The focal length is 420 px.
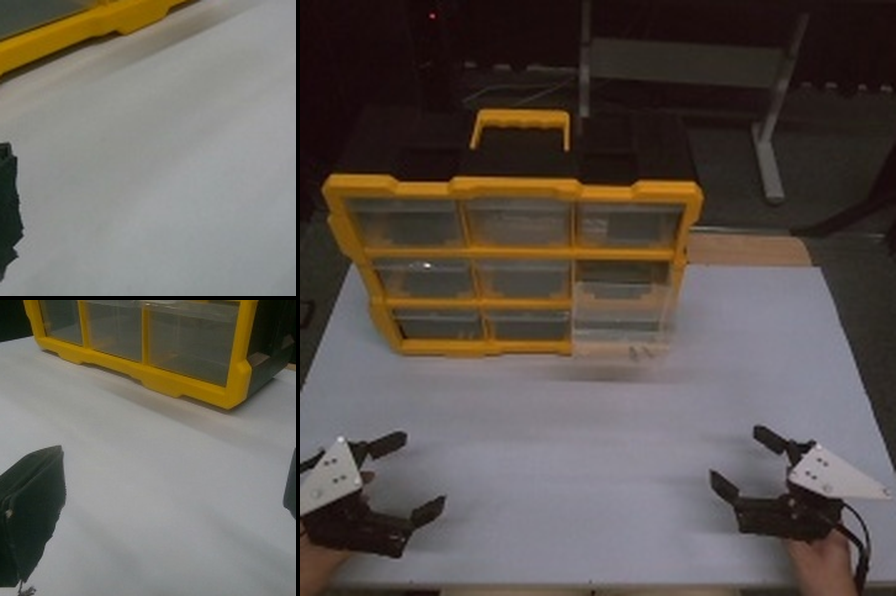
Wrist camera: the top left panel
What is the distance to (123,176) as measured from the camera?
0.706 ft

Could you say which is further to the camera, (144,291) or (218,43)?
(218,43)

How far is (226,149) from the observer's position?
23.2 cm

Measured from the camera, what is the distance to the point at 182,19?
0.37m

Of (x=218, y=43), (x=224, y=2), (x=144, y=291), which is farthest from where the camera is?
(x=224, y=2)

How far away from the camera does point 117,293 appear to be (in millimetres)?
164

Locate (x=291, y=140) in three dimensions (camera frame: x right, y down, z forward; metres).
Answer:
(0.085, -0.004, 0.239)

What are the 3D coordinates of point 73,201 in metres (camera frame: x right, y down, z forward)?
(-0.035, 0.026, 0.201)

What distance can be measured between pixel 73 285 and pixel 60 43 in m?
0.19

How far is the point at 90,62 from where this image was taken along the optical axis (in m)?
0.31

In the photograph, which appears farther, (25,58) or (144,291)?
(25,58)

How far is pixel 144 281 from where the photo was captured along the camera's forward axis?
0.17m

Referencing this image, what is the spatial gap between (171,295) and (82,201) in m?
0.06

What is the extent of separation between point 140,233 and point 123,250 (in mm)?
12

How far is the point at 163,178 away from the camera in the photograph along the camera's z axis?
0.21 m

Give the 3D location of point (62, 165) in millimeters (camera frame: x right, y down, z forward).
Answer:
(-44, 9, 221)

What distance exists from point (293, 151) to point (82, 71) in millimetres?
156

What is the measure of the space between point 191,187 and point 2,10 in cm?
16.8

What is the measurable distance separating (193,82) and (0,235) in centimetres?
22.1

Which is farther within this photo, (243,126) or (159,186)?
(243,126)

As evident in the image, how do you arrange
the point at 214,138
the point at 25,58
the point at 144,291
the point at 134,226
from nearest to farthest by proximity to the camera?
the point at 144,291 → the point at 134,226 → the point at 214,138 → the point at 25,58

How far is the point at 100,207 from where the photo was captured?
0.20 m

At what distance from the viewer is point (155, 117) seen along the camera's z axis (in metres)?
0.26
